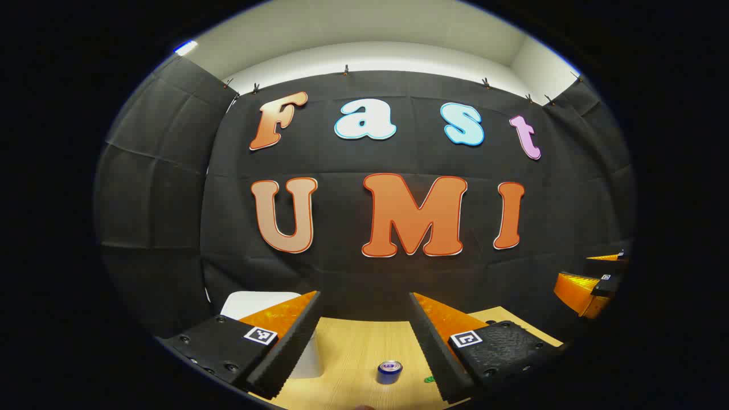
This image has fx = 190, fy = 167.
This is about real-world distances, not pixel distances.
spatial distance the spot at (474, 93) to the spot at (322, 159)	51 cm
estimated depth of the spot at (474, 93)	37 cm
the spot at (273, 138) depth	41 cm
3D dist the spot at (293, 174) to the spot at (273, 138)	14 cm
